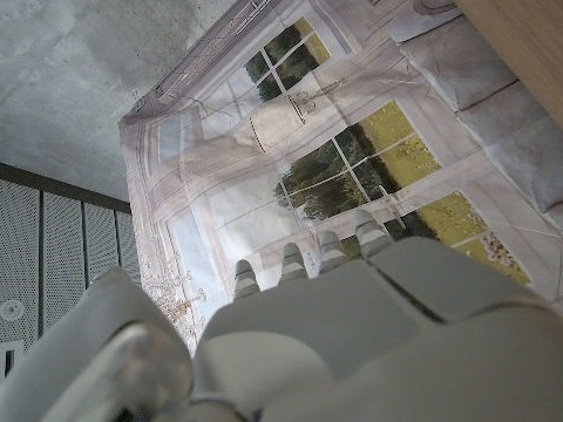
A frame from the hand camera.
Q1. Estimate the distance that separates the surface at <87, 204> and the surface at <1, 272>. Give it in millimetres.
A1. 505 mm.

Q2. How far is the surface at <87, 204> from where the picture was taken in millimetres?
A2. 1309 mm.

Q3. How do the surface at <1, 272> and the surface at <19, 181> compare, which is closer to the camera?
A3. The surface at <1, 272>.

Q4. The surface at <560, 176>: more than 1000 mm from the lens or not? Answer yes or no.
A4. No.

